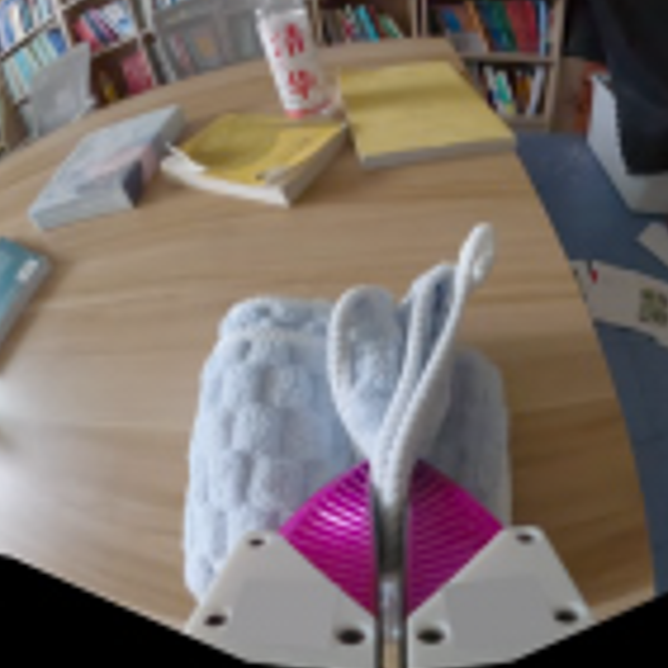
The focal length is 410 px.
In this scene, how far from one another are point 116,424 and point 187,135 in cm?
46.4

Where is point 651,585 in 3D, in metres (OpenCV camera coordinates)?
(0.189, 0.166, 0.159)

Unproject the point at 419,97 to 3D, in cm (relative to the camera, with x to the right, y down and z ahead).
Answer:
(10.7, -31.4, 47.8)

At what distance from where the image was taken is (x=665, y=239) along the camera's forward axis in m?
1.148

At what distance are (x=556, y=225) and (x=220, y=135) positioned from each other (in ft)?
4.097

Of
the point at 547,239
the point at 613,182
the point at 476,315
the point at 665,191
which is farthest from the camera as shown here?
the point at 613,182

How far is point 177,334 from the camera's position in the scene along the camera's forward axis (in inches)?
13.41

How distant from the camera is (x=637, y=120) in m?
1.000

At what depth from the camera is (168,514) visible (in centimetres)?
25.3

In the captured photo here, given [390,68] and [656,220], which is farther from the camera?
[656,220]

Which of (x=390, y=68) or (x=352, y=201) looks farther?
(x=390, y=68)

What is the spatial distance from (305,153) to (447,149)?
0.509 feet

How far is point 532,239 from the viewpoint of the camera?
33.0 centimetres

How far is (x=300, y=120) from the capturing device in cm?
47.4

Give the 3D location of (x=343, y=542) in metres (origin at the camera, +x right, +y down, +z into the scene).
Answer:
(0.001, 0.055, 0.100)

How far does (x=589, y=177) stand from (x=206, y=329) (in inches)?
67.01

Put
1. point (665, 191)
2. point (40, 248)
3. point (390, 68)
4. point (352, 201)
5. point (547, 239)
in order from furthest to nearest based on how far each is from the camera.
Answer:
point (665, 191)
point (390, 68)
point (40, 248)
point (352, 201)
point (547, 239)

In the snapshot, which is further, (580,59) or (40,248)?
(580,59)

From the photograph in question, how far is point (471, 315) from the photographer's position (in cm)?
30.0

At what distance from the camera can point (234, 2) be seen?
3.084ft

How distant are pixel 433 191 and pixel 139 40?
183.5cm

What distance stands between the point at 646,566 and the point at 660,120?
145.2 centimetres

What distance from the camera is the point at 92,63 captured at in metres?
1.482
